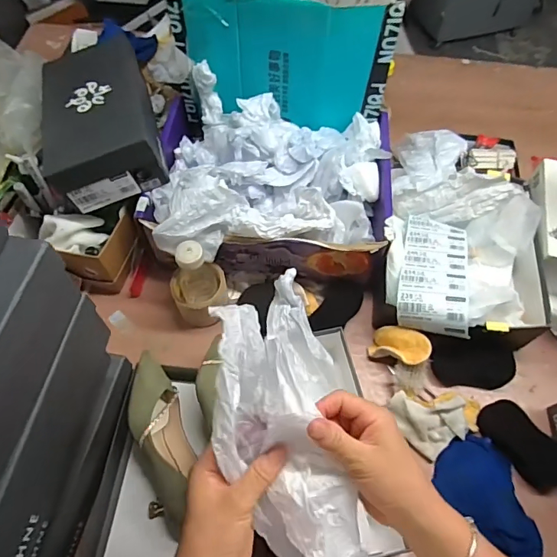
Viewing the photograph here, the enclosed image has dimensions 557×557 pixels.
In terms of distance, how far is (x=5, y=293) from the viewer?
354 mm

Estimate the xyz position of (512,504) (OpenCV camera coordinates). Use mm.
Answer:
(316, 306, 593)

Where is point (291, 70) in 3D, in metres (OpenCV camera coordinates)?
(0.021, -0.347, 0.729)

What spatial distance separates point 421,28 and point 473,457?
221.8 centimetres

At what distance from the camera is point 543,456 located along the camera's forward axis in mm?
639

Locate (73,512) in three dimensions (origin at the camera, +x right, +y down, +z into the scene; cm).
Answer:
(-26.2, 29.9, 55.9)

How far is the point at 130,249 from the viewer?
762mm

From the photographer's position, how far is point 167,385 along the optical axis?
65.6cm

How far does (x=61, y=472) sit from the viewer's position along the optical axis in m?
0.496

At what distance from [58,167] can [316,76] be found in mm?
435

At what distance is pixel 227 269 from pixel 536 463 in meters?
0.558

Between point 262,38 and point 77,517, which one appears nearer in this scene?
point 77,517

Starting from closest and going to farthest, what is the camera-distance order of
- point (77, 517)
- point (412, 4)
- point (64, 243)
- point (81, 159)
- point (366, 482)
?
1. point (366, 482)
2. point (77, 517)
3. point (81, 159)
4. point (64, 243)
5. point (412, 4)

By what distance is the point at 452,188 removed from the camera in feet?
2.597

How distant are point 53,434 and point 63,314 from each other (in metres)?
0.128

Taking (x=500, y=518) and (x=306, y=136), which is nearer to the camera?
(x=500, y=518)

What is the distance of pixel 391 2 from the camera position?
625 mm

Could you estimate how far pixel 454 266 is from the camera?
0.693 meters

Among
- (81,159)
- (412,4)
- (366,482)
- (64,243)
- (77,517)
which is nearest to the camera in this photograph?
(366,482)

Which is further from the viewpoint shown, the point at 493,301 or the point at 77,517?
the point at 493,301

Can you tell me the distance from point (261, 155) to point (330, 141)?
125mm

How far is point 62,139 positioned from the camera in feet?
2.175

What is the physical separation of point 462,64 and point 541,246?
2.093 feet
